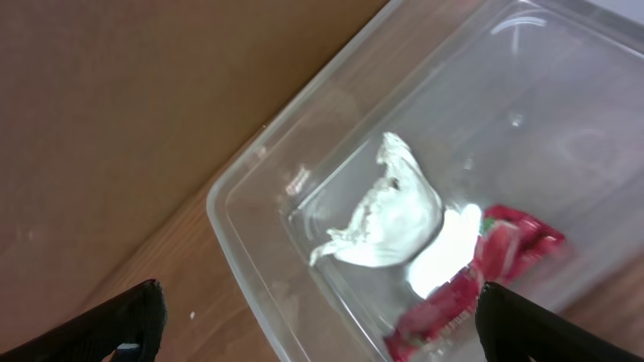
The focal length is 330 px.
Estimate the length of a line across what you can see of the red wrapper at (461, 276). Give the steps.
Physical span ≈ 12.8 cm
Edges: (396, 328), (535, 218)
Span in the image = sqrt((535 - 396)^2 + (328 - 218)^2) = 177 px
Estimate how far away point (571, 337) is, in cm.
6.2
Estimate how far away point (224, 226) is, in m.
0.233
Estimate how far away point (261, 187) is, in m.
0.260
